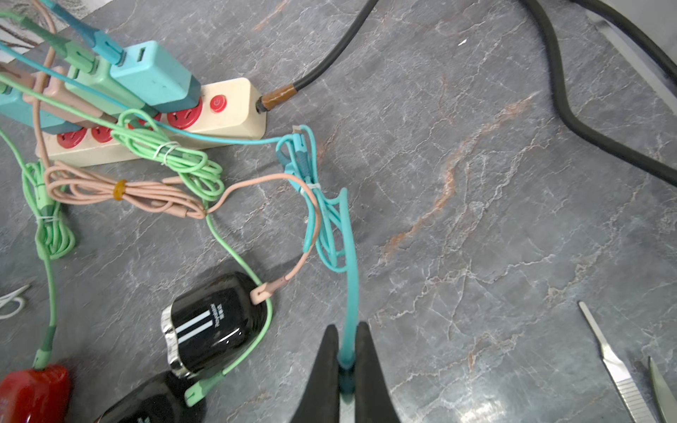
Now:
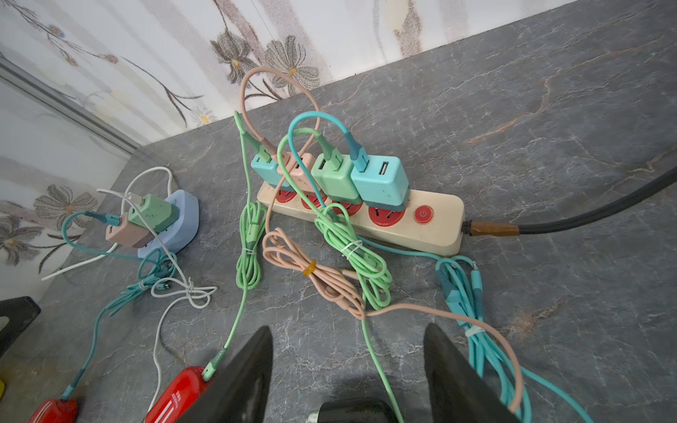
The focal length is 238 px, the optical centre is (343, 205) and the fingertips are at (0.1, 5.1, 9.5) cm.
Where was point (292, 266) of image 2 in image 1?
[99, 196]
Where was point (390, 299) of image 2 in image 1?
[224, 187]
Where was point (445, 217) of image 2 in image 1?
[236, 99]
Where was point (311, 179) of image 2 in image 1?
[72, 96]
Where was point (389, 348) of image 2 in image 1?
[229, 227]
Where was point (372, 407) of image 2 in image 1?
[226, 278]
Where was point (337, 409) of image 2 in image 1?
[193, 293]
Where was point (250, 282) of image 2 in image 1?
[59, 249]
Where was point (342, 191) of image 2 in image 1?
[122, 103]
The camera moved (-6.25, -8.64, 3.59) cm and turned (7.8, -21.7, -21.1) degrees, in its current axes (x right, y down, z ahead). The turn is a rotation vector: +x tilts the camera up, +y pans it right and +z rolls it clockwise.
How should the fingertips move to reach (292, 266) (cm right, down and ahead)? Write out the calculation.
Same point in image 1: (99, 196)
Lens distortion: small
Without the rotation = (99, 196) rotated by (-7.8, 21.7, 21.1) degrees = (246, 174)
Disparity in y = 174 - 266 = -92 px
Pixels from centre = 174 - 205 = -31 px
Depth = (focal length * move down - pixels from centre * move ahead) / disparity = (238 * (-8.64) - (-31) * 3.59) / (-92) = (-2056.32 - (-111.29)) / (-92) = -1945.03 / (-92) = 21.1 cm
Right of the camera ~ -4.5 cm
Down from the camera ~ 5.1 cm
Offset = (right, down, depth) - fingertips = (-4.5, 5.1, 21.1) - (0.1, 5.1, 9.5) = (-4.6, 0.0, 11.6) cm
Between the fingers? no
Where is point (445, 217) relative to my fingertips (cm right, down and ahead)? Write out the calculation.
Same point in image 1: (236, 99)
Lens distortion: small, but non-square pixels can throw off triangulation
Estimated depth ~ 20.3 cm
Right of the camera = (x - centre x) * depth / focal length = (445 - 343) * 20.3 / 238 = 8.7 cm
Down from the camera = (y - centre y) * depth / focal length = (217 - 205) * 20.3 / 238 = 1.0 cm
Offset = (right, down, depth) - fingertips = (8.7, 1.0, 20.3) - (0.1, 5.1, 9.5) = (8.6, -4.1, 10.8) cm
Between the fingers? no
